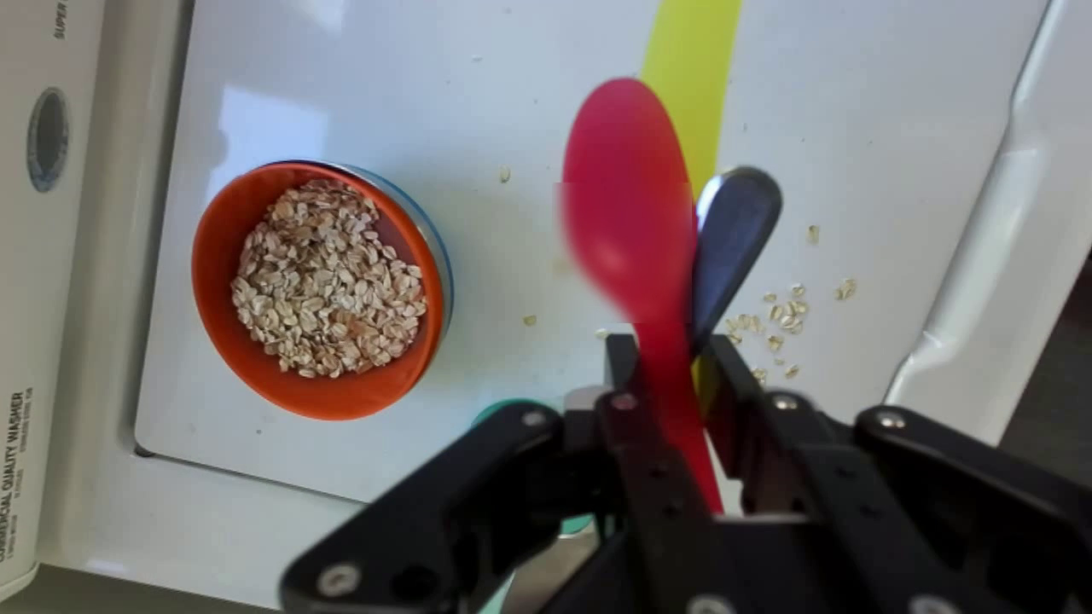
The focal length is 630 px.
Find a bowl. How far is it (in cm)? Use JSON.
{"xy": [346, 397], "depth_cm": 31.1}
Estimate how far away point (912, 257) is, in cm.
37.2
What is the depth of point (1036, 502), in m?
0.097
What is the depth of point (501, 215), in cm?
34.6
